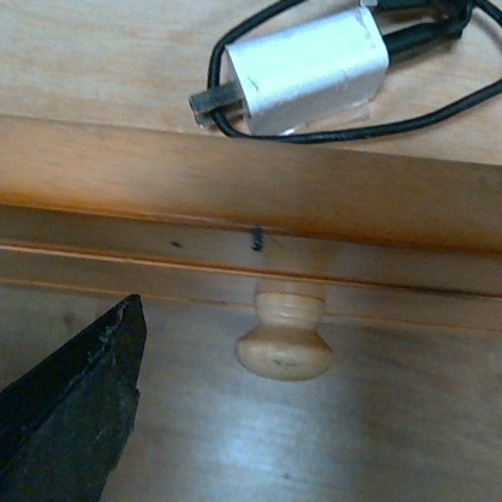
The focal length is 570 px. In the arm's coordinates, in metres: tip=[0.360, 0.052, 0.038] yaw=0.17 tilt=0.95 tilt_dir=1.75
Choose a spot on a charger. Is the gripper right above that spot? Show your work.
Charger: pixel (299, 81)
Going straight down, the gripper lands at: (364, 308)
Offset right in the picture: about -0.016 m
Offset up in the picture: about 0.075 m
Picture right, in the arm's axes = (cos(yaw), sin(yaw)) = (cos(0.17), sin(0.17)) = (0.986, 0.169)
Picture up, in the arm's axes = (-sin(yaw), cos(yaw)) = (-0.169, 0.986)
Move = offset right * picture right + offset up * picture up = -0.016 * (0.986, 0.169) + 0.075 * (-0.169, 0.986) = (-0.028, 0.071) m
Target = tip + move = (0.360, 0.052) + (-0.028, 0.071) = (0.332, 0.123) m
Length of the move = sqrt((-0.028)^2 + 0.071^2) = 0.076 m
Lined up (within 0.02 m)? 0.076 >= 0.02, so no
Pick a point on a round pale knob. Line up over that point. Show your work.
Round pale knob: pixel (284, 349)
Going straight down, the gripper lands at: (364, 308)
Offset right in the picture: about -0.016 m
Offset up in the picture: about -0.003 m
Picture right, in the arm's axes = (cos(yaw), sin(yaw)) = (cos(0.17), sin(0.17)) = (0.986, 0.169)
Picture up, in the arm's axes = (-sin(yaw), cos(yaw)) = (-0.169, 0.986)
Move = offset right * picture right + offset up * picture up = -0.016 * (0.986, 0.169) + (-0.003) * (-0.169, 0.986) = (-0.015, -0.006) m
Target = tip + move = (0.360, 0.052) + (-0.015, -0.006) = (0.345, 0.046) m
Length of the move = sqrt((-0.015)^2 + (-0.006)^2) = 0.016 m
Lined up already (within 0.02 m)? 0.016 < 0.02, so yes
